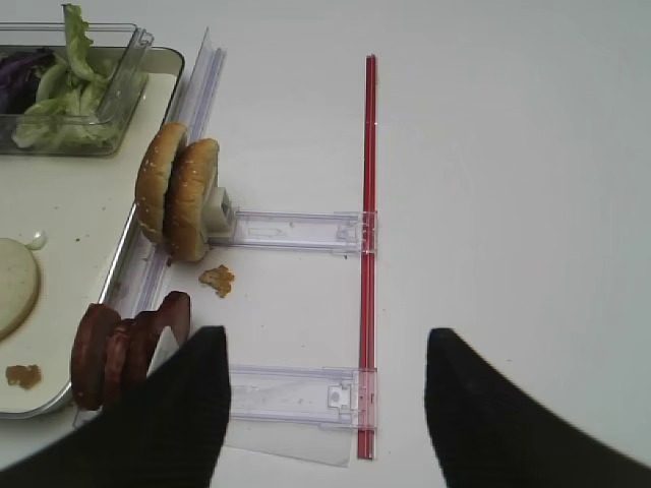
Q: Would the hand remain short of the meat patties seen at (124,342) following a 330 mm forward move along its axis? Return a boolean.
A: False
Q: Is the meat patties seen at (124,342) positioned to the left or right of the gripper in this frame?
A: Left.
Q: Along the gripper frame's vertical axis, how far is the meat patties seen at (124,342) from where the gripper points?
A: 94 mm down.
